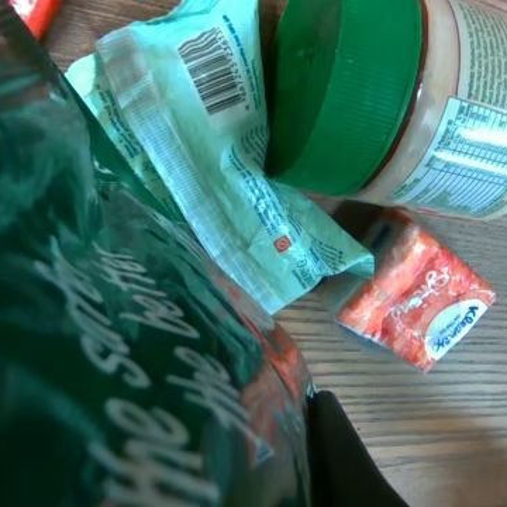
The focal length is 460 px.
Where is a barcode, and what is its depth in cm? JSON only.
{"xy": [203, 49], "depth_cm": 12.9}
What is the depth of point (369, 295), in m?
0.20
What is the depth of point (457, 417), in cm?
30.2
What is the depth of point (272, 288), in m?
0.16
